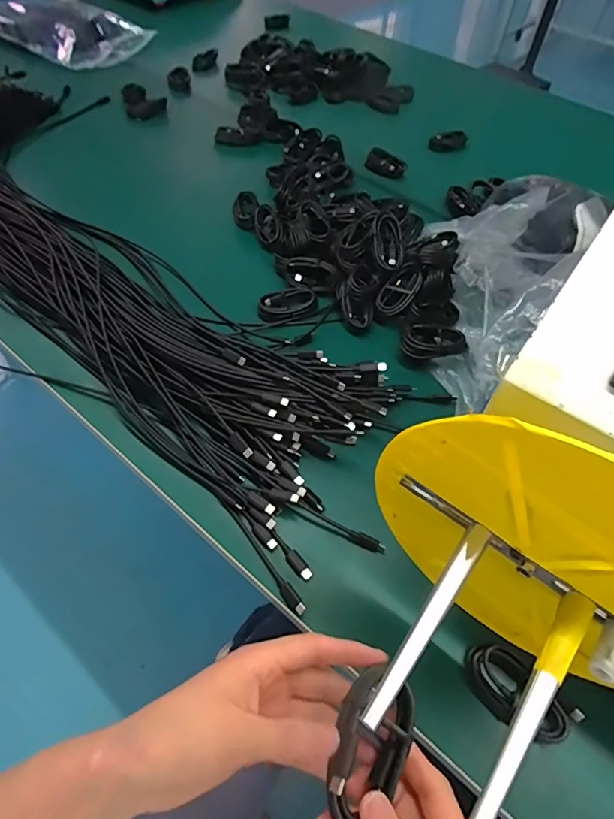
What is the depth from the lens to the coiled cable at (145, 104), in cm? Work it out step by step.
Edge pixels: (122, 102), (167, 102)
True size across the view ≈ 8.5 cm
Size in pixels = 167 − 122 = 45 px
Focal length ≈ 480 px
Depth = focal length × true size / size in pixels = 480 × 8.5 / 45 = 90.7 cm
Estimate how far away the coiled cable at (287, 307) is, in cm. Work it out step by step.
Edge pixels: (257, 308), (317, 301)
True size across the view ≈ 7.7 cm
Size in pixels = √((317 − 257)² + (308 − 301)²) = 60 px
Depth = focal length × true size / size in pixels = 480 × 7.7 / 60 = 61.6 cm
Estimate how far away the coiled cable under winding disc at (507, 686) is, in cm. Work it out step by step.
Edge pixels: (466, 651), (565, 738)
True size across the view ≈ 10.2 cm
Size in pixels = √((565 − 466)² + (738 − 651)²) = 132 px
Depth = focal length × true size / size in pixels = 480 × 10.2 / 132 = 37.1 cm
